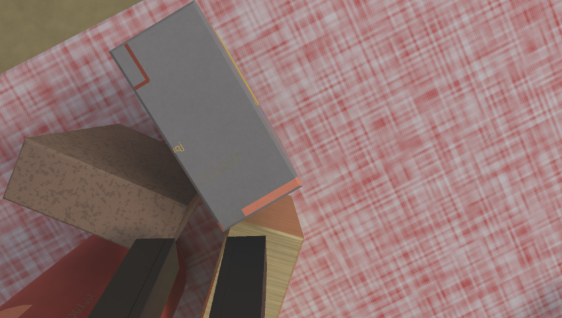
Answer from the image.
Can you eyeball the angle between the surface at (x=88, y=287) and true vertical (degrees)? 0 deg
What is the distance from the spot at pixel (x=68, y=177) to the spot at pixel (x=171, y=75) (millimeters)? 46 millimeters
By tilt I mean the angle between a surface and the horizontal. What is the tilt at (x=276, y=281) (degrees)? 0 deg
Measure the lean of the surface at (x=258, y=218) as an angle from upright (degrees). 0 deg
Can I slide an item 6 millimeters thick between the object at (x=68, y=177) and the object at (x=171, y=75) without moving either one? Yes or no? yes
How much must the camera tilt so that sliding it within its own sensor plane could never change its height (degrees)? 9 deg
